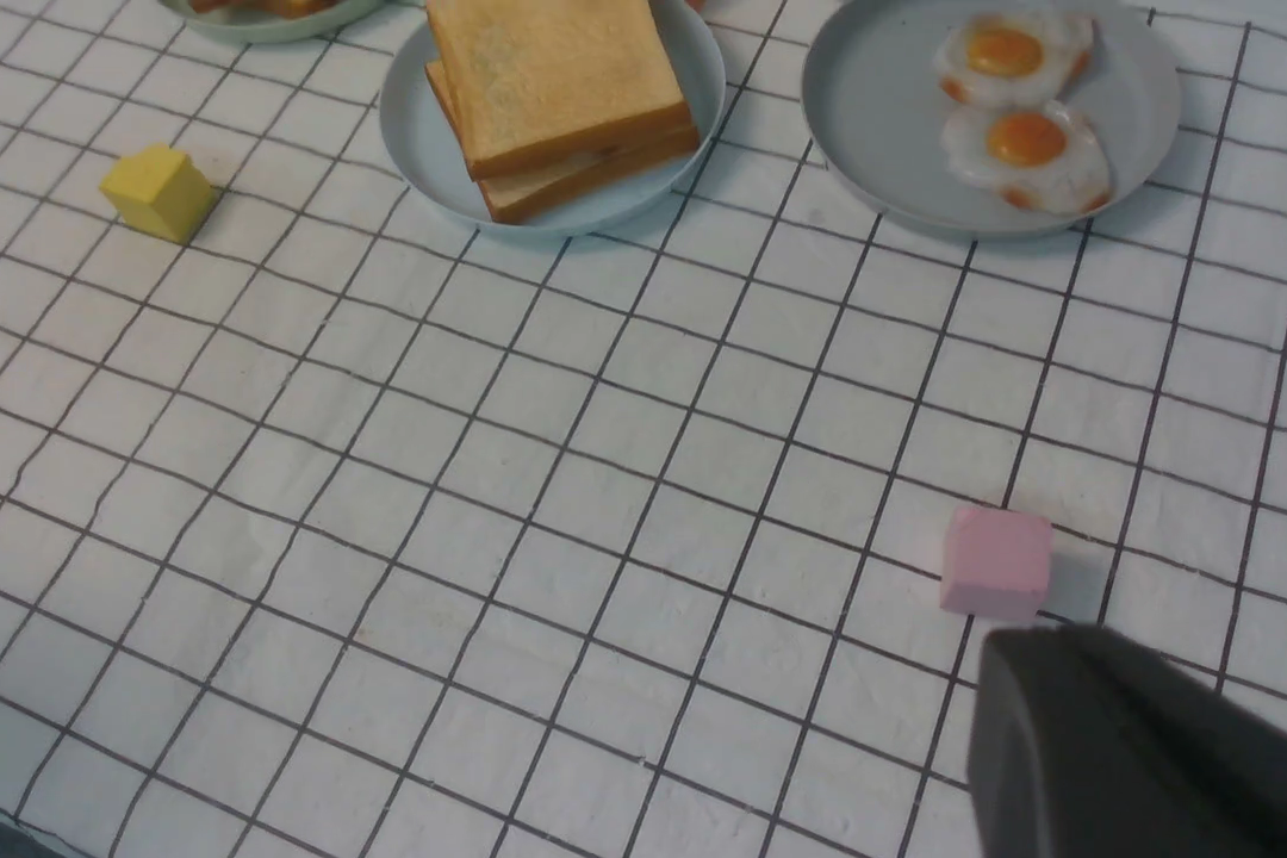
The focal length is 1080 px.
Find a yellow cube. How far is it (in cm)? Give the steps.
Position in the image: (155, 186)
Edge pixels: (128, 225), (191, 162)
Size in pixels = sqrt((191 - 128)^2 + (225 - 162)^2) = 89 px
Real size: about 4.9 cm
Distance from the camera = focal length * real size / size in pixels = 1080 * 4.9 / 89 = 59.5 cm
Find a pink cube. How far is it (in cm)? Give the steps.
Position in the image: (998, 546)
Edge pixels: (991, 617), (1002, 511)
Size in pixels = sqrt((1002 - 991)^2 + (617 - 511)^2) = 107 px
Real size: about 4.4 cm
Distance from the camera = focal length * real size / size in pixels = 1080 * 4.4 / 107 = 44.4 cm
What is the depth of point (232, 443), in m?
0.522
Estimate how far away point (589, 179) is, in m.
0.558
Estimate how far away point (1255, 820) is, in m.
0.081
